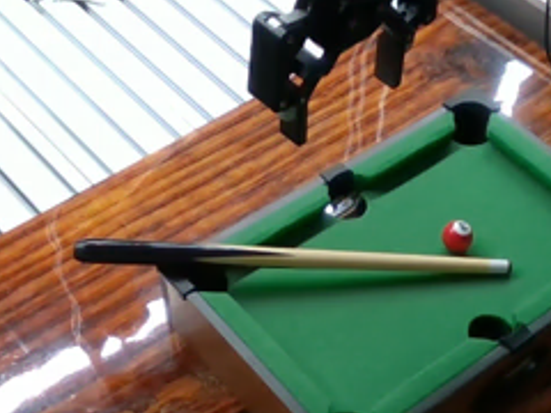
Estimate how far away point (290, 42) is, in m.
0.641
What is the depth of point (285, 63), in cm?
65.0
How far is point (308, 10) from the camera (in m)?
0.644
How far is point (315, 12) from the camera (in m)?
0.644
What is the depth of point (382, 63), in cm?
75.4
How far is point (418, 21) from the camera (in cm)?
72.9
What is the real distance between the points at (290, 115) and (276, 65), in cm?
5.5
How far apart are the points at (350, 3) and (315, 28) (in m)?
0.027
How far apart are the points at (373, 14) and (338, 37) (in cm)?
3.5
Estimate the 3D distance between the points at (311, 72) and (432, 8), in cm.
10.9
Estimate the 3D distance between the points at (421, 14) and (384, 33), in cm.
2.8
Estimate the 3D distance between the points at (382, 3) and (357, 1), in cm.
1.7
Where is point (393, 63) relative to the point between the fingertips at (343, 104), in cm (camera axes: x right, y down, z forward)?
3.5, -2.9, 0.2
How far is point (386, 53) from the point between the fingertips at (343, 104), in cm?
4.7
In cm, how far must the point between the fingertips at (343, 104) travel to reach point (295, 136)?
5.0
